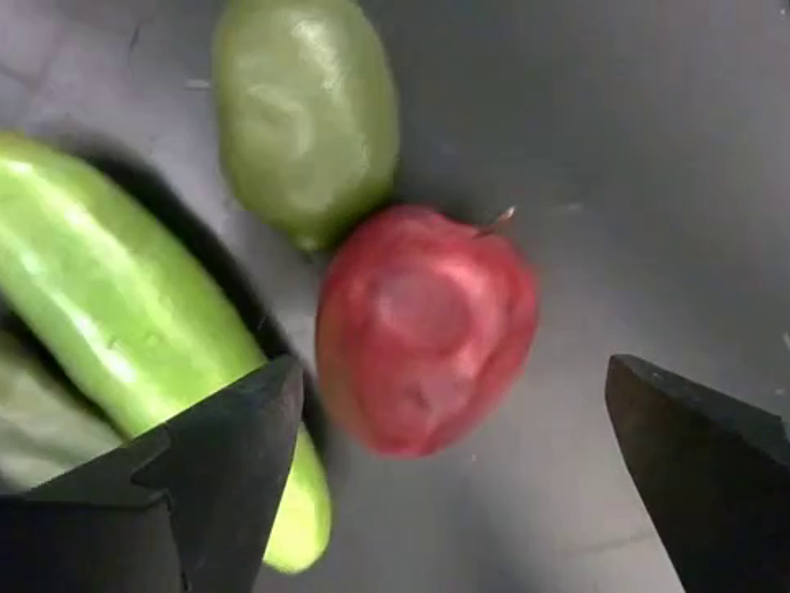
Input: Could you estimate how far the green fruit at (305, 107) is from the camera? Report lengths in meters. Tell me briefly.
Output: The depth of the green fruit at (305, 107) is 0.147 m.
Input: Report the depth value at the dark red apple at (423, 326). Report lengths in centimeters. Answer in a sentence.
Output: Relative to the camera, the dark red apple at (423, 326) sits at a depth of 15.1 cm.
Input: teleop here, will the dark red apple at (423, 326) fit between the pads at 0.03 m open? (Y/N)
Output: N
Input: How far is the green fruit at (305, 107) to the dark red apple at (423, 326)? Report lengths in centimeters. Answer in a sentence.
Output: A straight line from the green fruit at (305, 107) to the dark red apple at (423, 326) would be 6.9 cm long.
